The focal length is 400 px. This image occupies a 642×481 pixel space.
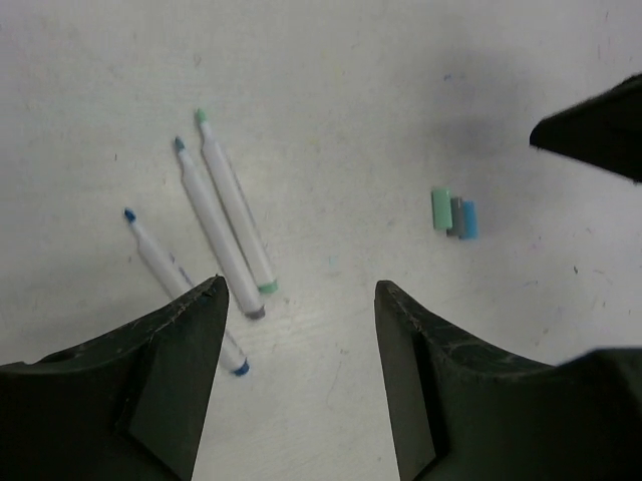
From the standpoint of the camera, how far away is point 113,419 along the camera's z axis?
0.069 metres

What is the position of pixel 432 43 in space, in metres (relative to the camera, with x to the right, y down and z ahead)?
(0.093, -0.156, 0.303)

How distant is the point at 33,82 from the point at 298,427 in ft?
0.796

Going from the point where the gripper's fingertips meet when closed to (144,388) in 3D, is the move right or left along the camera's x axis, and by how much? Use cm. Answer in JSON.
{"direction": "left", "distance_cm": 2.9}

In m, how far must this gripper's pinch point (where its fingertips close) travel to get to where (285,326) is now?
0.106

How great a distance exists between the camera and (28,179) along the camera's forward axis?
188 millimetres

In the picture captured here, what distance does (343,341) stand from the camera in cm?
26.8

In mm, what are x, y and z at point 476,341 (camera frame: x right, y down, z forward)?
(37, 22, 88)

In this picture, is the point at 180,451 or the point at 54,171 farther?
the point at 54,171

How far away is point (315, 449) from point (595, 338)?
32.6 cm

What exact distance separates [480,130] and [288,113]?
0.174 metres

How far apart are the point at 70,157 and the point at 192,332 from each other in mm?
140

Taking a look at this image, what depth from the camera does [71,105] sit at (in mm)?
196

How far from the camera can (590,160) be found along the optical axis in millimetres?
216

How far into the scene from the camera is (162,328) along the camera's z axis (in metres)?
0.094

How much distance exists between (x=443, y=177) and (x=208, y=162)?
0.603 feet

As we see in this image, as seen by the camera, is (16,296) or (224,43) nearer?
(16,296)

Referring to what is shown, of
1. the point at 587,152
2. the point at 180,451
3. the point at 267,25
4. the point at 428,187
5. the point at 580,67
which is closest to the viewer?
the point at 180,451

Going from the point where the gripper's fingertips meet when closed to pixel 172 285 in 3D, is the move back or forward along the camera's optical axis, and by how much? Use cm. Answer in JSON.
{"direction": "forward", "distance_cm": 6.8}

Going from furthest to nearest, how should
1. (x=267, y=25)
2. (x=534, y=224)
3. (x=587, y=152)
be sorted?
(x=534, y=224) > (x=267, y=25) > (x=587, y=152)

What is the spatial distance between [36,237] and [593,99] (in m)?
0.298

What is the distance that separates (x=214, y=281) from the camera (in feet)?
0.464

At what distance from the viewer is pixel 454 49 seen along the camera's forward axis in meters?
0.313

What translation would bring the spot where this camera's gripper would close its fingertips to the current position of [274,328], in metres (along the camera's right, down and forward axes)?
(-0.019, 0.035, 0.096)

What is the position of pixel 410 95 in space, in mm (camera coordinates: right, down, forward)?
(73, -111, 293)

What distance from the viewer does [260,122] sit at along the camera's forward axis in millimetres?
241
